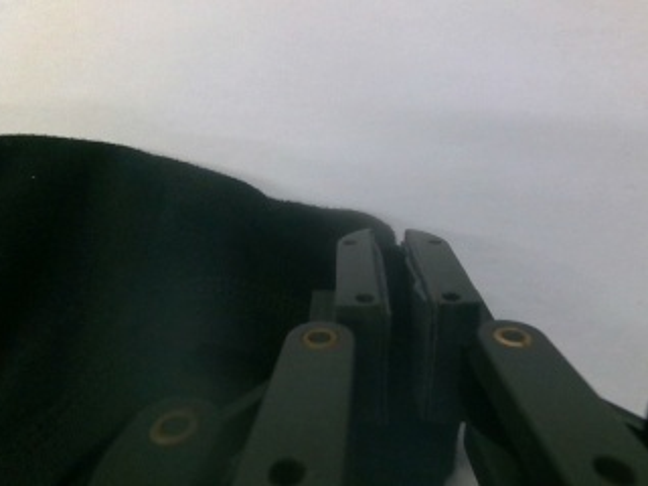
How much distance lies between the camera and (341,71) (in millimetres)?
165

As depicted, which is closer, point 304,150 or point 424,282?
point 424,282

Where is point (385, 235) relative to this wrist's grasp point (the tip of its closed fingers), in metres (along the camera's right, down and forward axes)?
(0.004, -0.009, 0.026)

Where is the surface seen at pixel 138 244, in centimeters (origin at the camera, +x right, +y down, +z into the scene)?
(-6.0, 0.0, 14.7)

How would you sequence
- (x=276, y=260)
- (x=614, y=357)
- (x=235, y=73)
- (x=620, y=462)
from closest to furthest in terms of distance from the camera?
(x=620, y=462) < (x=614, y=357) < (x=276, y=260) < (x=235, y=73)

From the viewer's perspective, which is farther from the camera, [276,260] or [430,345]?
[276,260]

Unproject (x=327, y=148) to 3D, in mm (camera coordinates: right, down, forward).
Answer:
(1, -33, 152)

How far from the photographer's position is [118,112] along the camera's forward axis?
18.6 centimetres

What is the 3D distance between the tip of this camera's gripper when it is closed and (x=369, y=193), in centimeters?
3.8

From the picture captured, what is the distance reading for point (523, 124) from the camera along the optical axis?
0.448 feet

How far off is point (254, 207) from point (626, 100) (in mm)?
122

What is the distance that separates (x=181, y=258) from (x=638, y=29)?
0.172 metres

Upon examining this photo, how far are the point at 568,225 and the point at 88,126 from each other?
0.185 meters

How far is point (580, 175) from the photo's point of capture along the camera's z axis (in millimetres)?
126

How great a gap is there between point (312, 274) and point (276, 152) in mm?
52

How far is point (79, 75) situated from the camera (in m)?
0.201

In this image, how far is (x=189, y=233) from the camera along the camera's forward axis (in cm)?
14.1

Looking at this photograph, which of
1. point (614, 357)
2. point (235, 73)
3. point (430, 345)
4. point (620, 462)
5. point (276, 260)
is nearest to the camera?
point (620, 462)

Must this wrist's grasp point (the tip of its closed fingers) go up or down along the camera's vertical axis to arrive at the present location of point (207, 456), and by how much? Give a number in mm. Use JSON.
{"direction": "down", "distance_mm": 19}

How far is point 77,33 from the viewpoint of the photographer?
0.707 feet

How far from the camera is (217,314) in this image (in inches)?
4.85

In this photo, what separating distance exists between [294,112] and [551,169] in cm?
9.0

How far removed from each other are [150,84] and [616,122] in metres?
0.175

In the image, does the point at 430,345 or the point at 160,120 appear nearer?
the point at 430,345

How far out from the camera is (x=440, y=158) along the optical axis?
0.458 ft

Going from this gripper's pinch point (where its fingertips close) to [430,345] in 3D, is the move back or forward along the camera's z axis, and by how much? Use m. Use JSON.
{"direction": "back", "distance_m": 0.035}

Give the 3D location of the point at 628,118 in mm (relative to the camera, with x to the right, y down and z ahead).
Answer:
(94, -38, 129)
